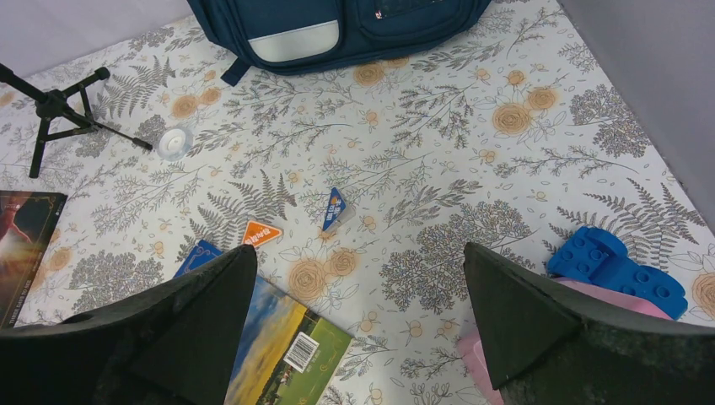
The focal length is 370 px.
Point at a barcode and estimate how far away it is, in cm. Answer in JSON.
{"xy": [303, 346], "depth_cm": 34.8}
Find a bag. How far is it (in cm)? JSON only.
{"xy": [291, 37], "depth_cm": 43.0}
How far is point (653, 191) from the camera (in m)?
0.342
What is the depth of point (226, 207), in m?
0.434
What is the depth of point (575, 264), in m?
0.316
